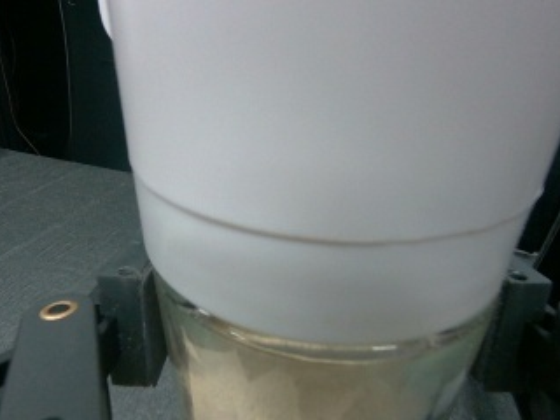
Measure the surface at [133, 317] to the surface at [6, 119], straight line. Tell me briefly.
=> Somewhere around 1.55 meters.
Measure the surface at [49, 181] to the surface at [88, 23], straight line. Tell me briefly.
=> Somewhere around 1.23 meters.
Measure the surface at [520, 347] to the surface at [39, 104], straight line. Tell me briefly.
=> Somewhere around 1.63 meters.
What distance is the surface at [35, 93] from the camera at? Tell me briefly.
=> The surface at [35, 93] sits about 1.33 meters away.
